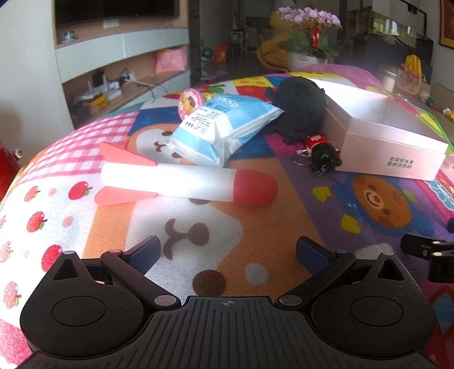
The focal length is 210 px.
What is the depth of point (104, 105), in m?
1.181
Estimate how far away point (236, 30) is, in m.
4.622
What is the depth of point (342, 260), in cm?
8.2
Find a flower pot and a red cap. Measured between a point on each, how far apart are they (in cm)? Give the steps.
Flower pot: at (297, 60), depth ≈ 106.3 cm
Red cap: at (254, 188), depth ≈ 17.1 cm
Difference across the image ≈ 85.7 cm
Depth difference = 106.3 - 17.1 = 89.2 cm
Straight-line distance = √(difference across the image² + depth difference²) = √(85.7² + 89.2²) = 123.7 cm
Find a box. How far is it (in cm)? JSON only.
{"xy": [377, 136], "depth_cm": 19.0}
